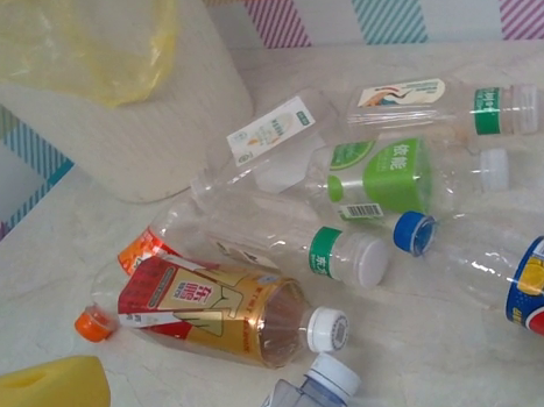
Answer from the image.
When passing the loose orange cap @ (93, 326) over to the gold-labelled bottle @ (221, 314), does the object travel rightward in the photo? yes
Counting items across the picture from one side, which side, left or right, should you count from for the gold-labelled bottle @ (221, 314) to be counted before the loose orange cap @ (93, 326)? right
